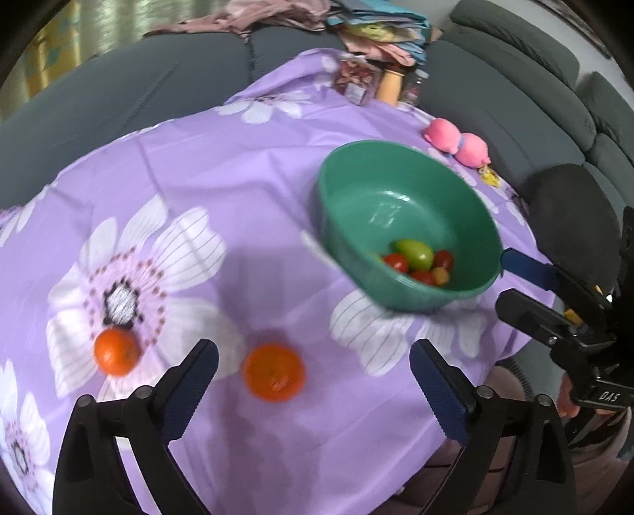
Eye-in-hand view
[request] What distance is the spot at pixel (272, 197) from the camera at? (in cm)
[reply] Close to 24.7 cm.
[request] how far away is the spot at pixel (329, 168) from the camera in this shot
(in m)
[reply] Its depth is about 0.223 m.
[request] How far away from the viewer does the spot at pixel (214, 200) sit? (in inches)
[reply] That's 9.1 in.
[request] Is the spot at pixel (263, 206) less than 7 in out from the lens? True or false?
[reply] False.
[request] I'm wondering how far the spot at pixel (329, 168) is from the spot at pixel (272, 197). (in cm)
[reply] About 6.7 cm, straight-line.
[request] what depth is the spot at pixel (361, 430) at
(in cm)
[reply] Close to 16.0 cm.
